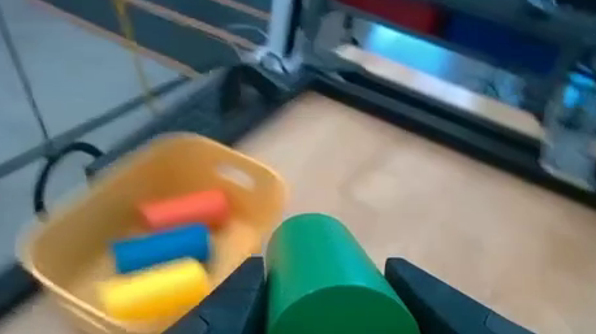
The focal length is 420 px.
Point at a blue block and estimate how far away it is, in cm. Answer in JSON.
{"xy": [180, 243], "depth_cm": 27.4}
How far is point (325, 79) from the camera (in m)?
0.52
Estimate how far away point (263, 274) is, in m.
0.09
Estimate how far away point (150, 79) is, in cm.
211.4
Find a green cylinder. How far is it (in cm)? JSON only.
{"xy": [341, 332], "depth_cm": 7.4}
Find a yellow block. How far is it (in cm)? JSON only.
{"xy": [154, 295], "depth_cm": 24.2}
